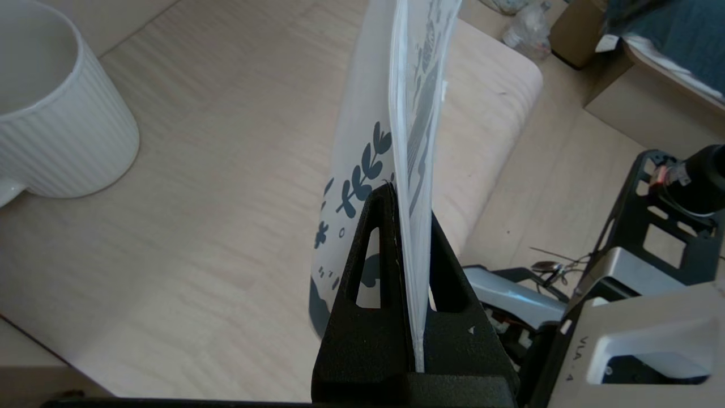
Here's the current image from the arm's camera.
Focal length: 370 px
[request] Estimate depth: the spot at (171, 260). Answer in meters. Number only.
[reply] 0.262
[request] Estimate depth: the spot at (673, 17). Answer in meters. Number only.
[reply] 1.071
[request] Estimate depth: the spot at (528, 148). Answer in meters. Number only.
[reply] 1.349
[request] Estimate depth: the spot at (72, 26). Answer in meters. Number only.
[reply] 0.215
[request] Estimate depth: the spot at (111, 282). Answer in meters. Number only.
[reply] 0.249
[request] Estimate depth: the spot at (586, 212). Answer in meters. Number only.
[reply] 1.306
